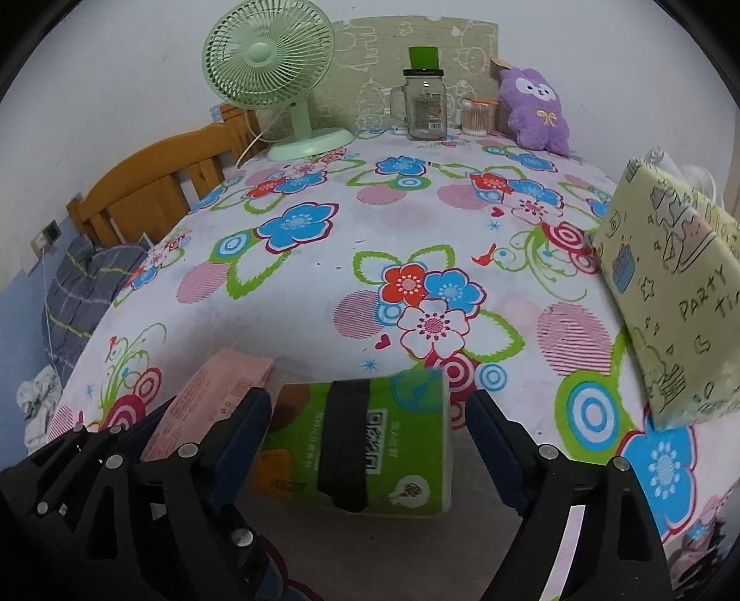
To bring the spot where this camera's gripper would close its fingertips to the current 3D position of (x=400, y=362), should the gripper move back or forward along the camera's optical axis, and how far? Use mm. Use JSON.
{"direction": "forward", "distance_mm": 20}

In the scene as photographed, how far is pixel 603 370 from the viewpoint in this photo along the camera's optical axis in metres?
0.124

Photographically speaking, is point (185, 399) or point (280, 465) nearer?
point (280, 465)

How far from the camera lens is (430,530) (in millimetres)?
91

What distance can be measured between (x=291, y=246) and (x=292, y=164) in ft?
0.907

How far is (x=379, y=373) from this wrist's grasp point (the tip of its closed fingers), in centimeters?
2.0

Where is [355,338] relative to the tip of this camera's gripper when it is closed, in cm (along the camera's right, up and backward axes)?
(-0.8, 2.4, -3.4)

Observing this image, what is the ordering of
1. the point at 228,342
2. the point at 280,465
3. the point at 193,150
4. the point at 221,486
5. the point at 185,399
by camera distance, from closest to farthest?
the point at 221,486 → the point at 280,465 → the point at 185,399 → the point at 228,342 → the point at 193,150

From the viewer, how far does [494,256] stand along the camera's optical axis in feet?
0.652

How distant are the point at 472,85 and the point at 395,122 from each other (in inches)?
8.03

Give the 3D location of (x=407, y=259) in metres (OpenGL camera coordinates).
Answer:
(0.029, 0.043, -0.206)

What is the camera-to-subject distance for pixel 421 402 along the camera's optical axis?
94mm

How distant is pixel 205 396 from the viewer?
12.4cm

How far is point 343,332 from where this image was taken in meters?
0.168

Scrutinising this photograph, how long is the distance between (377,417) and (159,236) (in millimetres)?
1007

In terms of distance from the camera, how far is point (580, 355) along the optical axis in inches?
5.28

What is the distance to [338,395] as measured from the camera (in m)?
0.107

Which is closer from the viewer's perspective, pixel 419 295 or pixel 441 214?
pixel 419 295

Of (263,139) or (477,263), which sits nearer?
(477,263)

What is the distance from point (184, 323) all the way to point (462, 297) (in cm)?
20.6

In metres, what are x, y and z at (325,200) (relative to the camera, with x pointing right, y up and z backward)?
(-0.047, 0.130, -0.297)

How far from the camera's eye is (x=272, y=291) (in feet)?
0.658

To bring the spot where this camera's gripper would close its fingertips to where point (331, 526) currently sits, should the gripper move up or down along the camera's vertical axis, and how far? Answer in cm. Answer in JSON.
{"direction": "down", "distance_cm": 5.3}

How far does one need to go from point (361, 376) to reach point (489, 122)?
2.126 ft

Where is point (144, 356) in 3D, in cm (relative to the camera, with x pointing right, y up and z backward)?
(-17.6, -3.1, -17.2)

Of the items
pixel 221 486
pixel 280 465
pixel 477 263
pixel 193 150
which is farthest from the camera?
pixel 193 150

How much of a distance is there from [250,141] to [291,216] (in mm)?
449
